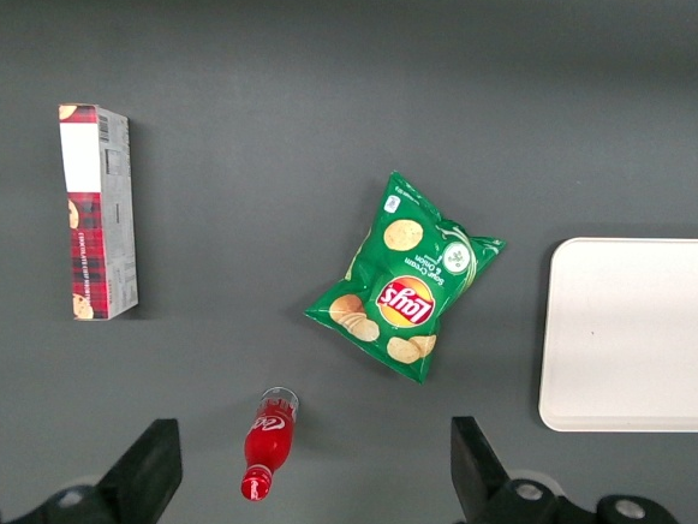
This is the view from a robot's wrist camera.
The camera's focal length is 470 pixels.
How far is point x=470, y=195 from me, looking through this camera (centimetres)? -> 60.0cm
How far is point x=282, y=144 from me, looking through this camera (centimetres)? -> 58.5cm
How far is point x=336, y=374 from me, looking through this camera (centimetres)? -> 62.8cm
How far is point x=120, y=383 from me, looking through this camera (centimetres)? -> 62.3cm
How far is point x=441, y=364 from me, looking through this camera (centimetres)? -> 63.1cm
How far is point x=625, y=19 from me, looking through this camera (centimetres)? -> 57.5cm
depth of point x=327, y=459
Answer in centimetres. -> 64.8cm
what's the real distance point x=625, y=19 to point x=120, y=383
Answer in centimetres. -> 79.7cm
